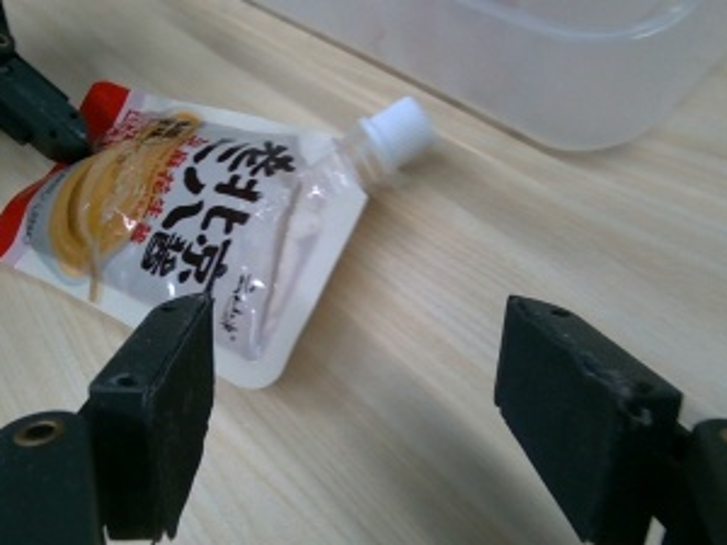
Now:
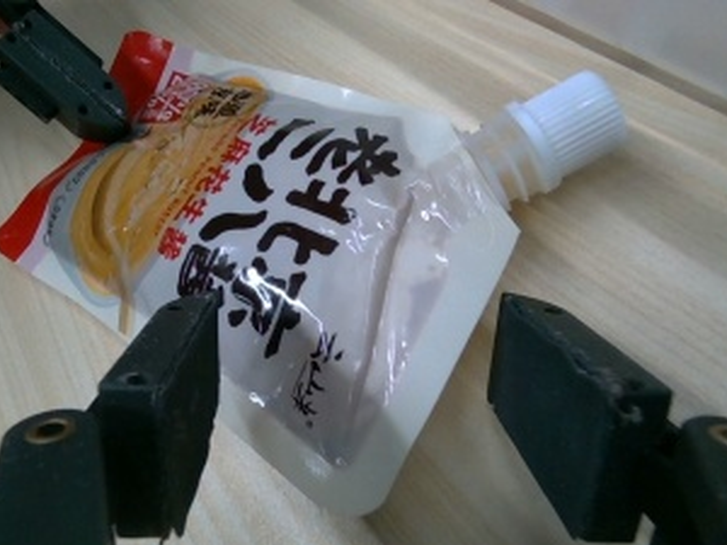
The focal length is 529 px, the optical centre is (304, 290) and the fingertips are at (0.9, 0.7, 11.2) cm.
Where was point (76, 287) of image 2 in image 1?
[52, 273]
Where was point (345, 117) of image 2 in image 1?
[258, 137]
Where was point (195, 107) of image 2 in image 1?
[145, 132]
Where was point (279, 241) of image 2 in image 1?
[214, 220]
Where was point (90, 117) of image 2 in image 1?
[59, 140]
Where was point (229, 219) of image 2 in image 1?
[180, 211]
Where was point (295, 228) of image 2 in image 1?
[223, 209]
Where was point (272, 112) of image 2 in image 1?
[205, 134]
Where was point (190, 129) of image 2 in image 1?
[142, 147]
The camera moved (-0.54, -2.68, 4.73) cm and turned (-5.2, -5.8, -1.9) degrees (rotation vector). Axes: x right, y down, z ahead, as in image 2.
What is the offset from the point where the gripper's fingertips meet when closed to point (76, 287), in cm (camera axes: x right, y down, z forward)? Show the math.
In image 1: (52, 273)
Lens distortion: small
Corrected for the turn = (52, 273) rotated by (5.2, 5.8, 1.9) degrees = (115, 219)
Parallax in y = 219 − 287 = -68 px
Pixels from centre = 219 − 290 = -71 px
Depth = (focal length × move down − pixels from centre × move ahead) ÷ parallax = (529 × (-2.68) − (-71) × 4.73) ÷ (-68) = (-1417.72 − (-335.83)) ÷ (-68) = -1081.89 ÷ (-68) = 15.9 cm
Right of the camera = (x − centre x) × depth ÷ focal length = (76 − 304) × 15.9 ÷ 529 = -6.9 cm
Down from the camera = (y − centre y) × depth ÷ focal length = (287 − 290) × 15.9 ÷ 529 = -0.1 cm
From the fingertips = (right, down, depth) − fingertips = (-6.9, -0.1, 15.9) − (0.9, 0.7, 11.2) = (-7.8, -0.8, 4.7) cm
If I closed now, would that point be between the fingertips? no
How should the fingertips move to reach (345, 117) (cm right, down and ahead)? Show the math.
In image 1: (258, 137)
Lens distortion: small
Corrected for the turn = (258, 137) rotated by (5.2, 5.8, 1.9) degrees = (317, 83)
Parallax in y = 83 − 117 = -34 px
Pixels from centre = 83 − 290 = -207 px
Depth = (focal length × move down − pixels from centre × move ahead) ÷ parallax = (529 × (-2.68) − (-207) × 4.73) ÷ (-34) = (-1417.72 − (-979.11)) ÷ (-34) = -438.61 ÷ (-34) = 12.9 cm
Right of the camera = (x − centre x) × depth ÷ focal length = (345 − 304) × 12.9 ÷ 529 = 1.0 cm
Down from the camera = (y − centre y) × depth ÷ focal length = (117 − 290) × 12.9 ÷ 529 = -4.2 cm
From the fingertips = (right, down, depth) − fingertips = (1.0, -4.2, 12.9) − (0.9, 0.7, 11.2) = (0.1, -4.9, 1.7) cm
If I closed now, would that point be between the fingertips? no
